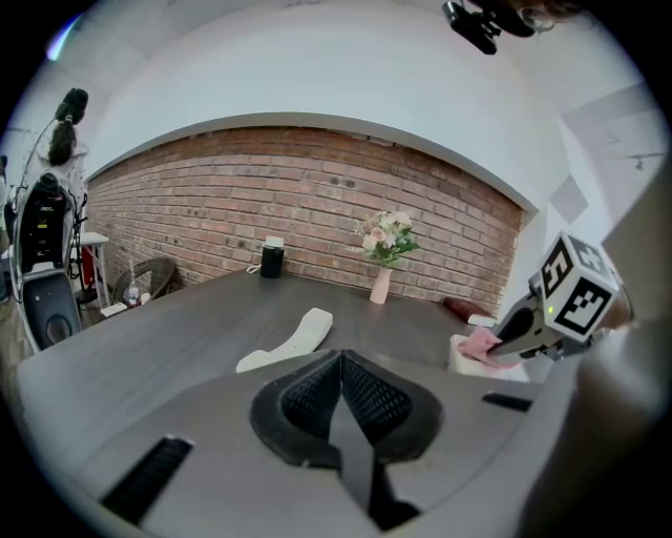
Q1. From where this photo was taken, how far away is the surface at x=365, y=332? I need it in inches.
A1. 14.0 inches.

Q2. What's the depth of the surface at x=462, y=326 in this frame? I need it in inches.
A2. 18.9 inches.

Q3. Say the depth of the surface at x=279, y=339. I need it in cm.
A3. 26.7 centimetres.

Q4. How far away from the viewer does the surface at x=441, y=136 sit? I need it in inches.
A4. 18.3 inches.

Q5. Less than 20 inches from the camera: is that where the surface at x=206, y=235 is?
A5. No.

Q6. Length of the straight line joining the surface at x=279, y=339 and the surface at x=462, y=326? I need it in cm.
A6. 61.1 centimetres.

